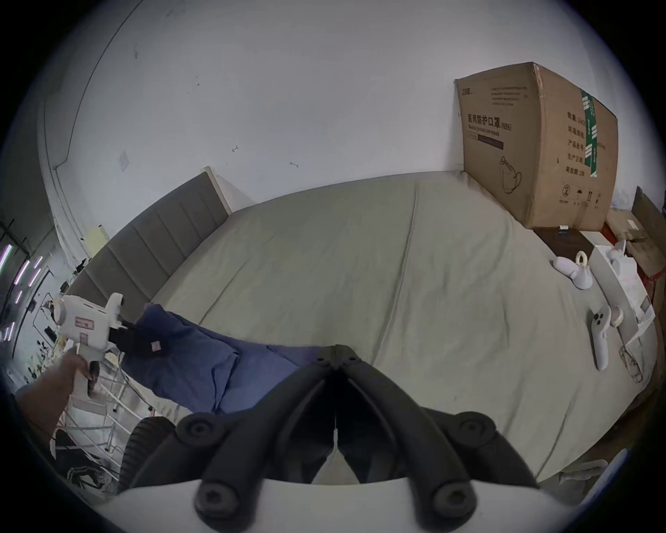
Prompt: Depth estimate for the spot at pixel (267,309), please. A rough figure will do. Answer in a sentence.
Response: In this image, the depth of the spot at pixel (267,309) is roughly 0.44 m.

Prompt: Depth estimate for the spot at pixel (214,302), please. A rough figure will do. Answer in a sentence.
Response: In this image, the depth of the spot at pixel (214,302) is roughly 0.51 m.

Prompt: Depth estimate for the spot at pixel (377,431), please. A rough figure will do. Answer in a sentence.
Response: In this image, the depth of the spot at pixel (377,431) is roughly 0.06 m.

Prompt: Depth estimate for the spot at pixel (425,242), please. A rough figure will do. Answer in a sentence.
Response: In this image, the depth of the spot at pixel (425,242) is roughly 0.47 m.

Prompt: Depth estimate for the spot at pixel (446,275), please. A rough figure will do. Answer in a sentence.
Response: In this image, the depth of the spot at pixel (446,275) is roughly 0.37 m.

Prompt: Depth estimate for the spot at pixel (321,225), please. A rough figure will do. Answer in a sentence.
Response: In this image, the depth of the spot at pixel (321,225) is roughly 0.67 m.

